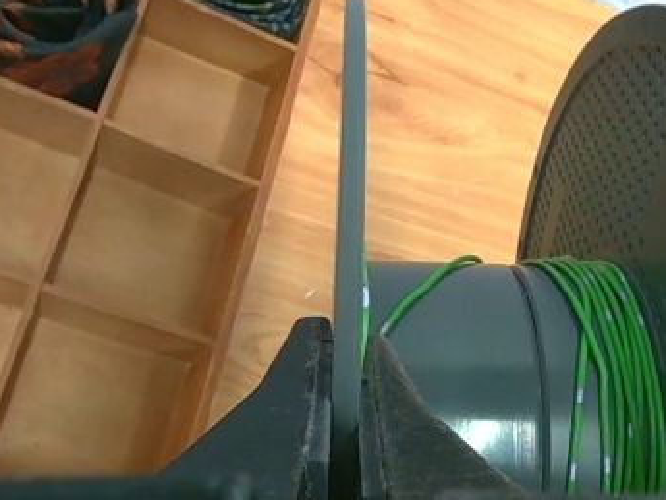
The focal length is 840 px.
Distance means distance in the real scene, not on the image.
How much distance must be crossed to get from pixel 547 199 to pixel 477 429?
8.4 centimetres

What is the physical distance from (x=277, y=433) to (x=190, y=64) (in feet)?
1.33

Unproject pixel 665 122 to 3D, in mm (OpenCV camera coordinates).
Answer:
(64, -24, 158)

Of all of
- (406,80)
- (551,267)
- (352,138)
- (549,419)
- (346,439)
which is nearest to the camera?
(346,439)

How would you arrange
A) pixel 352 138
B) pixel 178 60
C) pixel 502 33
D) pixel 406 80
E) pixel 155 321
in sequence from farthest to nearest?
pixel 502 33 → pixel 406 80 → pixel 178 60 → pixel 155 321 → pixel 352 138

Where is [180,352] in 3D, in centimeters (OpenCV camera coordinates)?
(-7.4, 5.0, 40.6)

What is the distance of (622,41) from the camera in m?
0.18

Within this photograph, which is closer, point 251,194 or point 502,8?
point 251,194

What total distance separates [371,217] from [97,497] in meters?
0.46

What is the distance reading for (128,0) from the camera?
424mm

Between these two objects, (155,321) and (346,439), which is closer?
(346,439)

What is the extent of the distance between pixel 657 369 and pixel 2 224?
1.097 feet

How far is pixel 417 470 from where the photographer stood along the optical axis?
0.09m

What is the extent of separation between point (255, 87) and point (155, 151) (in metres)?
0.10

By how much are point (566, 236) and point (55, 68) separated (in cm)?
25.7

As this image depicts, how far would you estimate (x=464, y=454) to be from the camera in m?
0.09

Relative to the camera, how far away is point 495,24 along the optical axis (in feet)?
1.93

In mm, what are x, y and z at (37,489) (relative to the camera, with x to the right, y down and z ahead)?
(-12, 10, 35)

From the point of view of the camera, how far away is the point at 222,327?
1.274ft

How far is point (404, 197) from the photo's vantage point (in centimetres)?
50.8

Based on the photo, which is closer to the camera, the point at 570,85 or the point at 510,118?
the point at 570,85

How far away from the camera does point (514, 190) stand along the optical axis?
54.6 cm

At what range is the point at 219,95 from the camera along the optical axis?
474 millimetres
